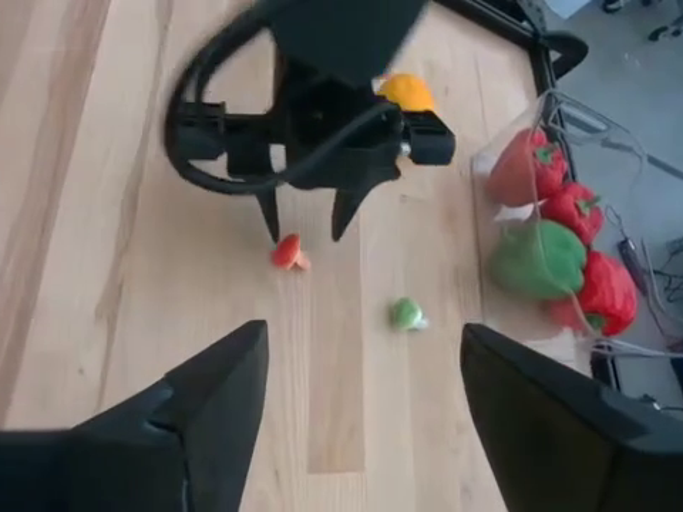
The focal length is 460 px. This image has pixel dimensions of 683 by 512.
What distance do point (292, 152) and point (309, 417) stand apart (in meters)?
0.199

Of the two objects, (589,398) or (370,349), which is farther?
(370,349)

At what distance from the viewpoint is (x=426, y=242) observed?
0.458 meters

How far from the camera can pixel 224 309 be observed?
0.334 meters

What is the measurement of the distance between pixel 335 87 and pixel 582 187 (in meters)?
0.349

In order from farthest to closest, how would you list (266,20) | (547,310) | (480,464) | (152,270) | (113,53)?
(547,310) > (480,464) > (113,53) > (152,270) > (266,20)

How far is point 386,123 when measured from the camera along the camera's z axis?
0.250 m

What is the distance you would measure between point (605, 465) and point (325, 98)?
223mm

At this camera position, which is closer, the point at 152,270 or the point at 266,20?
the point at 266,20

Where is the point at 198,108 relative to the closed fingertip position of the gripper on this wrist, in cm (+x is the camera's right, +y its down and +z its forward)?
(-9.3, -10.7, 16.3)

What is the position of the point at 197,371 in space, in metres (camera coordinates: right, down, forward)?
(-0.024, 0.019, 0.075)

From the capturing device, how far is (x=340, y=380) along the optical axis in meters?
0.362

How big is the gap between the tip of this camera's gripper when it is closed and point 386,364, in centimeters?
29.0

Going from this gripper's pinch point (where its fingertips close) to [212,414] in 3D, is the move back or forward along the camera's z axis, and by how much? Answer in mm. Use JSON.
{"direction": "back", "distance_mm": 44}

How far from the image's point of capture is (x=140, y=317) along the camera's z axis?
30.3cm

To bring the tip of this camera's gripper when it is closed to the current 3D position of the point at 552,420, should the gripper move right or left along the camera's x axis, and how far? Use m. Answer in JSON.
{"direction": "right", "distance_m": 0.025}

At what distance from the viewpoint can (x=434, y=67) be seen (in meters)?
0.564

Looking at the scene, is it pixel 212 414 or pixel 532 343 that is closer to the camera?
pixel 212 414

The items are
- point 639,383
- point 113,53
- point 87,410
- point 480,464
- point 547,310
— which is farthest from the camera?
point 639,383

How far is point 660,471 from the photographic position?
0.052 metres

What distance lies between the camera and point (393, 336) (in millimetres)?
401

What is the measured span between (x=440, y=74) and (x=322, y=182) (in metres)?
0.376

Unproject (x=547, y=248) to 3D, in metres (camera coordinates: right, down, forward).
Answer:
(0.192, -0.007, 0.436)

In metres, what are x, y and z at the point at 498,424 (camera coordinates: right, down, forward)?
(0.030, 0.032, 0.088)

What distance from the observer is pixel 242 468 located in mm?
82

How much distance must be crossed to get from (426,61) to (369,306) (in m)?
0.331

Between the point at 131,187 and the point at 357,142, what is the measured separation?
0.183m
